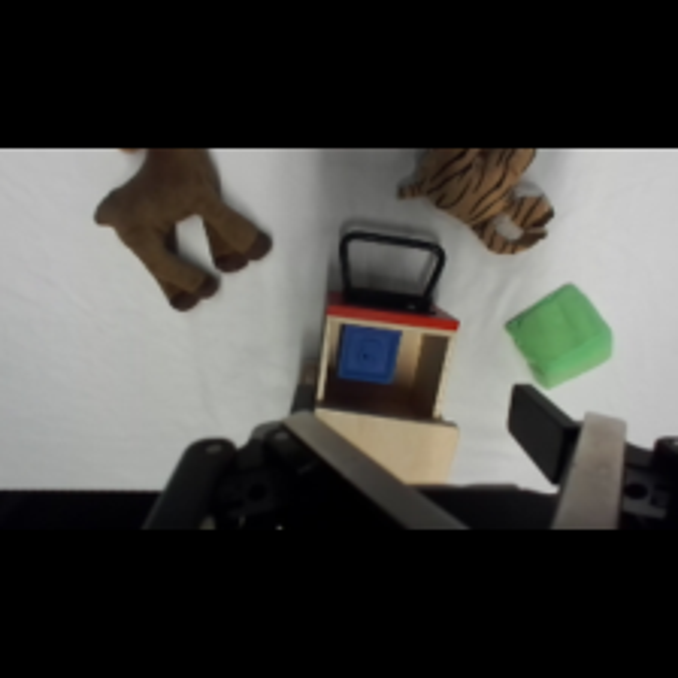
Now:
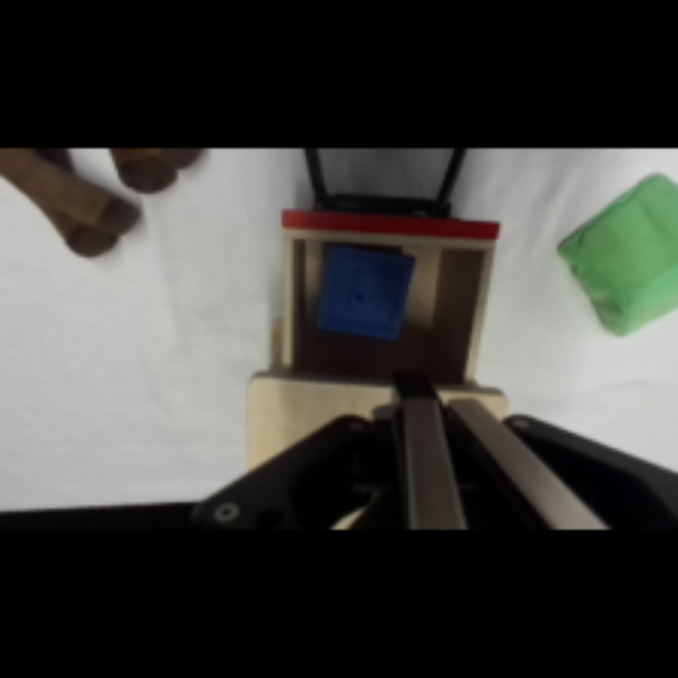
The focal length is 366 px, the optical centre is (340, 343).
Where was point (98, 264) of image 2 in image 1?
[185, 315]
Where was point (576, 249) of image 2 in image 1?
[516, 329]
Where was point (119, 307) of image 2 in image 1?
[192, 343]
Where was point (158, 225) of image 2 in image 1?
[230, 291]
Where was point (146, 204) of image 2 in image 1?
[224, 279]
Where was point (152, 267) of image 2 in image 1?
[221, 318]
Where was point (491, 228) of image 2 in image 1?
[454, 323]
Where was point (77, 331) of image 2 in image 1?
[158, 358]
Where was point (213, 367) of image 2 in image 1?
[254, 390]
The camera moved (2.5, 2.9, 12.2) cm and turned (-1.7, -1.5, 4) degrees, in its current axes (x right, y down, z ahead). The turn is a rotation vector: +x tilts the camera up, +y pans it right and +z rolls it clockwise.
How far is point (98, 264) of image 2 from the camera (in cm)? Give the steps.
Match in image 1: (185, 315)
Lens distortion: small
With the camera's turn undone = (185, 315) rotated by (1.7, 1.5, -4) degrees = (194, 315)
Disparity in x = 194 − 98 = 96 px
Pixels from centre = 194 − 340 = -146 px
Depth = (focal length × move right − pixels from centre × move ahead) / disparity = (366 × 2.5 − (-146) × 12.2) / 96 = (915 − (-1781.2)) / 96 = 2696.2 / 96 = 28.1 cm
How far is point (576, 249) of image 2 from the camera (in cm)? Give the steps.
Match in image 1: (516, 329)
Lens distortion: small
With the camera's turn undone = (516, 329) rotated by (1.7, 1.5, -4) degrees = (527, 305)
Disparity in y = 305 − 249 = 56 px
Pixels from centre = 305 − 343 = -38 px
Depth = (focal length × move down − pixels from centre × move ahead) / disparity = (366 × 2.9 − (-38) × 12.2) / 56 = (1061.4 − (-463.6)) / 56 = 1525 / 56 = 27.2 cm
